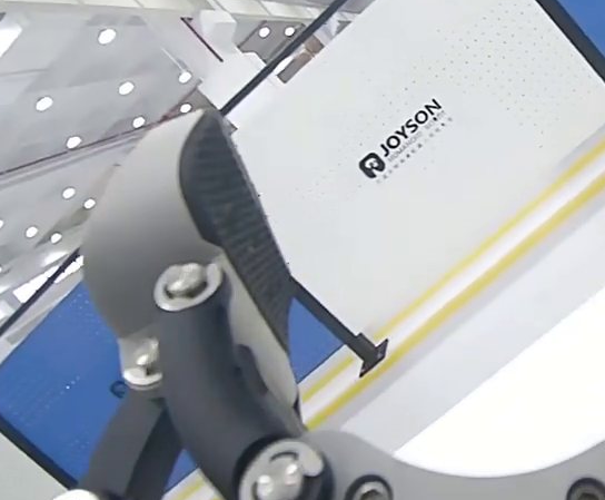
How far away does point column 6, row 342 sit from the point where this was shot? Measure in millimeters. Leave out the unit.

2387

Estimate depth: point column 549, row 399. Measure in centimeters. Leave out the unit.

29.2

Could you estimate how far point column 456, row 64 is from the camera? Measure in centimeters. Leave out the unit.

175.8

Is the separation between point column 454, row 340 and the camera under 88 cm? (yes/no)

no

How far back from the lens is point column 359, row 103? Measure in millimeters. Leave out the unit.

1902

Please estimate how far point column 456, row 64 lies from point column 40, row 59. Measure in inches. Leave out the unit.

190.9

